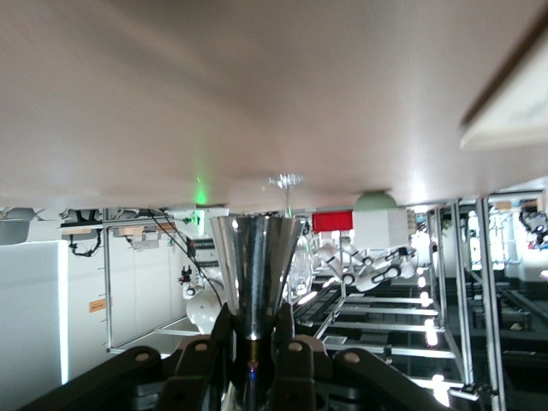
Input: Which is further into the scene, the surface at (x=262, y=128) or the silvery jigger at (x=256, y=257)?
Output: surface at (x=262, y=128)
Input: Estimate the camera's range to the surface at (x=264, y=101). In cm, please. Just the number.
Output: 21.3
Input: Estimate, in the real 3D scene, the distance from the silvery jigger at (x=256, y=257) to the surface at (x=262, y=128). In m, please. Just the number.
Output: 0.170
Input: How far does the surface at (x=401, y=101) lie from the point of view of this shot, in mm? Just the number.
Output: 228
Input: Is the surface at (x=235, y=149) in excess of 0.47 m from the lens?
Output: no
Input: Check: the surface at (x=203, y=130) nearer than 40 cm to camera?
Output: yes
